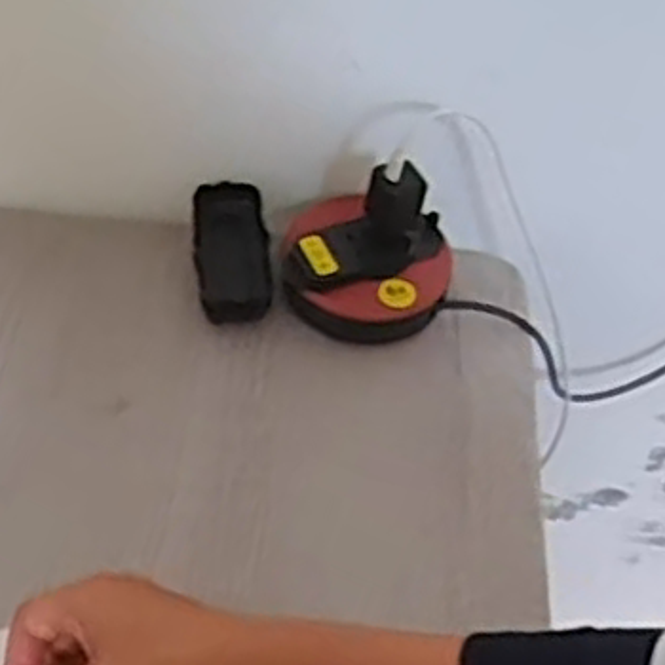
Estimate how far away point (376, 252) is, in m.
0.801
